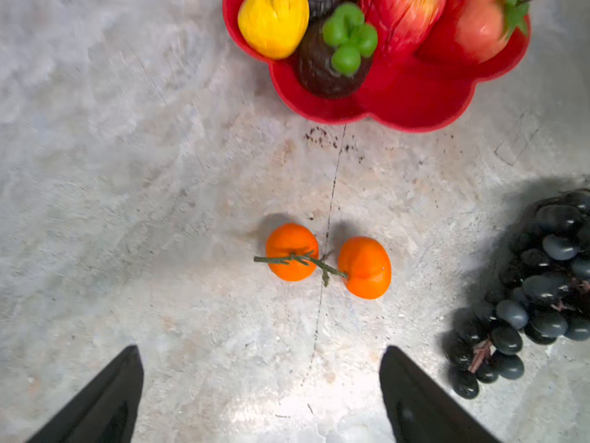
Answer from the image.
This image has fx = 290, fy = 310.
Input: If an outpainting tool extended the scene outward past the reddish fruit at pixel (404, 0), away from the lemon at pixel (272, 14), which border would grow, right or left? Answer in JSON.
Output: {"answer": "right"}
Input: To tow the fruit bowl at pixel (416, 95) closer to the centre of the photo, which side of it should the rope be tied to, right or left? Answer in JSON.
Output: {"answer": "left"}
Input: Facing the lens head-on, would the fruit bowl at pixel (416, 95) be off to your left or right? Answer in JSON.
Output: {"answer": "left"}
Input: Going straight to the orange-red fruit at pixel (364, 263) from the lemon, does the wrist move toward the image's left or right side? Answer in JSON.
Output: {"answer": "right"}
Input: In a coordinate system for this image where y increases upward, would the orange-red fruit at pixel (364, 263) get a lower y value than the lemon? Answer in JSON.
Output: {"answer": "yes"}
